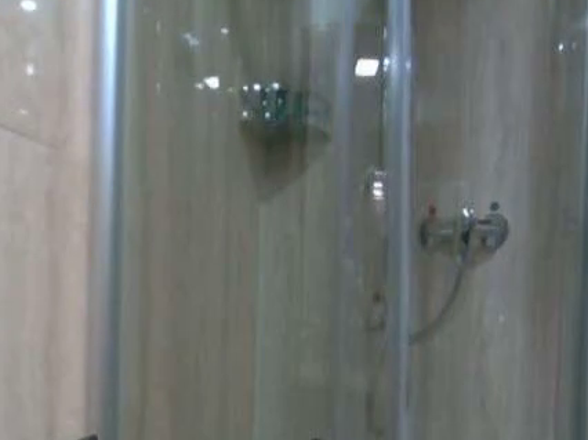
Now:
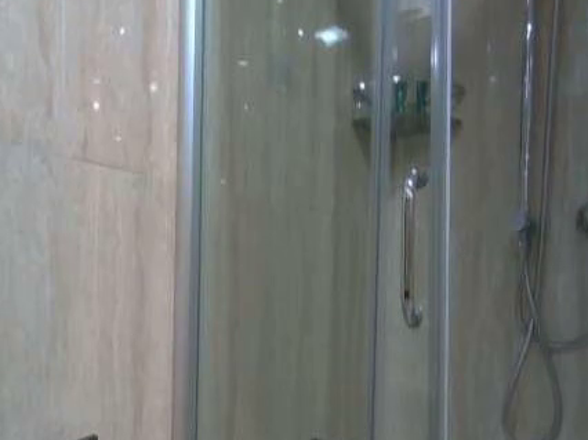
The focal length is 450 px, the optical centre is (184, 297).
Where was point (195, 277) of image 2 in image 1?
[114, 275]
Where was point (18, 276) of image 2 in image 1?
out of view
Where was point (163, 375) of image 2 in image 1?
[76, 391]
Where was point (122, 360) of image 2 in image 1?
[31, 377]
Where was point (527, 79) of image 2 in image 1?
[383, 106]
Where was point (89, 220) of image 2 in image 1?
out of view
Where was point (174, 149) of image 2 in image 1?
[88, 123]
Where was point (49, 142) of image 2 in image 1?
out of view
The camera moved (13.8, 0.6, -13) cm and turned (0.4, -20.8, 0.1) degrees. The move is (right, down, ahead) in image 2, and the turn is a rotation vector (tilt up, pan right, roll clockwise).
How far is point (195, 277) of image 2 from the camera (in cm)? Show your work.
In image 1: (114, 275)
Lens distortion: small
With the camera's turn undone = (114, 275) rotated by (-0.4, 20.8, -0.1) degrees = (279, 278)
Parallax in x = 279 - 195 = 84 px
Pixels from centre = 279 - 184 = 95 px
Depth = (focal length * move right - pixels from centre * move ahead) / parallax = (450 * 13.8 - 95 * (-13)) / 84 = (6210 - (-1235)) / 84 = 7445 / 84 = 88.6 cm
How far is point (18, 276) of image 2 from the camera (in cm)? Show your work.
In image 1: out of view, so can't triangulate
Estimated depth: about 69.5 cm
